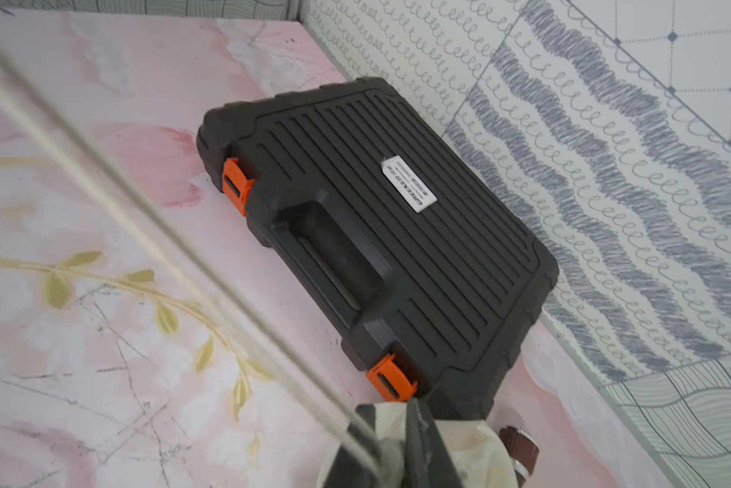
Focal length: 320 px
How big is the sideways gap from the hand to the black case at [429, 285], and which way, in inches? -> Right 1.4in
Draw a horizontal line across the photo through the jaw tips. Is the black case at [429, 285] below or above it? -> Above
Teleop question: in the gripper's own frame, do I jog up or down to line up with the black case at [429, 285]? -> Down
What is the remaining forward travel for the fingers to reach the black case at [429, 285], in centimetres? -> 19.2cm
